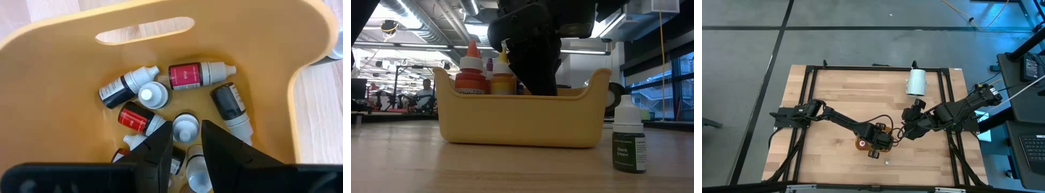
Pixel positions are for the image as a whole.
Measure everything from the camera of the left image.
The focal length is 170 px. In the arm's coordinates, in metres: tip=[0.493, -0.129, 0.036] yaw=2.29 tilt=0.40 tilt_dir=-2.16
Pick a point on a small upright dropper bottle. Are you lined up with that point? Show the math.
Small upright dropper bottle: at (185, 127)
Where the gripper would land: (189, 128)
Offset right in the image ≈ -0.002 m
Offset up in the image ≈ 0.001 m
Image right, in the arm's axes = (cos(yaw), sin(yaw)) = (cos(2.29), sin(2.29)) = (-0.659, 0.752)
Image up, in the arm's axes = (-sin(yaw), cos(yaw)) = (-0.752, -0.659)
Move = offset right × image right + offset up × image up = -0.002 × (-0.659, 0.752) + 0.001 × (-0.752, -0.659) = (0.001, -0.002) m
Target = tip + move = (0.493, -0.129) + (0.001, -0.002) = (0.494, -0.131) m
Length of the move = √(0.001² + (-0.002)²) = 0.002 m
Lined up (within 0.02 m)? 0.002 < 0.02, so yes
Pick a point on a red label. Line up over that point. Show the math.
Red label: at (138, 118)
Where the gripper would land: (189, 128)
Offset right in the image ≈ -0.038 m
Offset up in the image ≈ 0.005 m
Image right, in the arm's axes = (cos(yaw), sin(yaw)) = (cos(2.29), sin(2.29)) = (-0.659, 0.752)
Image up, in the arm's axes = (-sin(yaw), cos(yaw)) = (-0.752, -0.659)
Move = offset right × image right + offset up × image up = -0.038 × (-0.659, 0.752) + 0.005 × (-0.752, -0.659) = (0.021, -0.032) m
Target = tip + move = (0.493, -0.129) + (0.021, -0.032) = (0.514, -0.161) m
Length of the move = √(0.021² + (-0.032)²) = 0.038 m
Already lined up (within 0.02 m)? 0.038 ≥ 0.02, so no
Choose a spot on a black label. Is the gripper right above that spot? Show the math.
Black label: at (125, 87)
Where the gripper would land: (189, 128)
Offset right in the image ≈ -0.047 m
Offset up in the image ≈ 0.028 m
Image right, in the arm's axes = (cos(yaw), sin(yaw)) = (cos(2.29), sin(2.29)) = (-0.659, 0.752)
Image up, in the arm's axes = (-sin(yaw), cos(yaw)) = (-0.752, -0.659)
Move = offset right × image right + offset up × image up = -0.047 × (-0.659, 0.752) + 0.028 × (-0.752, -0.659) = (0.010, -0.054) m
Target = tip + move = (0.493, -0.129) + (0.010, -0.054) = (0.503, -0.183) m
Length of the move = √(0.010² + (-0.054)²) = 0.055 m
Lined up (within 0.02 m)? 0.055 ≥ 0.02, so no
